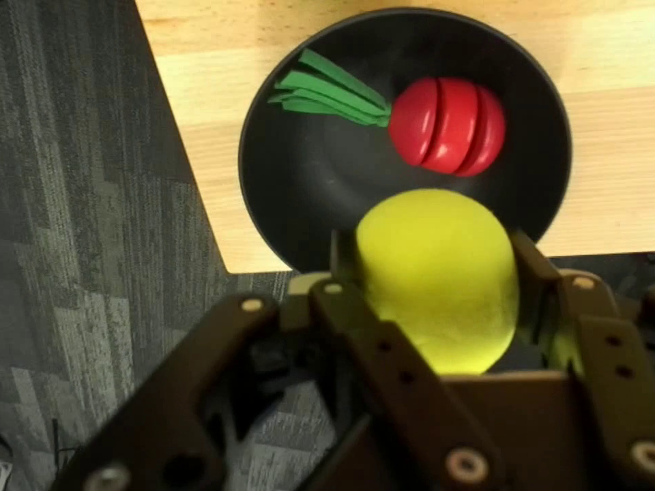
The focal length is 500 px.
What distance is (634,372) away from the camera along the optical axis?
0.269ft

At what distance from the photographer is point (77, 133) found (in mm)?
1171

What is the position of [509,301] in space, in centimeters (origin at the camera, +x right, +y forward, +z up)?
(5.0, 13.5, -1.5)

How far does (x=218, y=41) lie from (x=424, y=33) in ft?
0.37

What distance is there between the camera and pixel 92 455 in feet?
0.25

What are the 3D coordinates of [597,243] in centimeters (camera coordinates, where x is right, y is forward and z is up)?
(18.6, 33.5, 0.1)

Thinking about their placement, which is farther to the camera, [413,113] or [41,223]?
[41,223]

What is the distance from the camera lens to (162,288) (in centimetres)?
140.1

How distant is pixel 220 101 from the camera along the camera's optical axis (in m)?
0.30

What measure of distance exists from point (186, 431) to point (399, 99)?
23.4cm

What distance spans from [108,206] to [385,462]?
1.32 m

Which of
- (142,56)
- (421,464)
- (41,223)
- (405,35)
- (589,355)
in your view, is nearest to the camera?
(421,464)

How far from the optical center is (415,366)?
0.09 meters

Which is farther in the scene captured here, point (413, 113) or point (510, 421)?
point (413, 113)

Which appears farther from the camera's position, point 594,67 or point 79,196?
point 79,196

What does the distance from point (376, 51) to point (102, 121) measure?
1.04 m

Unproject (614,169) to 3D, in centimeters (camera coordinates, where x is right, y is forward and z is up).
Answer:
(18.0, 30.6, 4.8)

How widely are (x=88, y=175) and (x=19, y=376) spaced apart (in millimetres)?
879

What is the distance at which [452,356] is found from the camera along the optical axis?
13.2cm

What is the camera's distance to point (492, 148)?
0.26 m

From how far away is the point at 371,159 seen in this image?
1.025 feet

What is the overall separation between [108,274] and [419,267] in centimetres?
141.1

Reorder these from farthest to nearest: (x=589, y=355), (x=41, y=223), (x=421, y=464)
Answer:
(x=41, y=223) → (x=589, y=355) → (x=421, y=464)
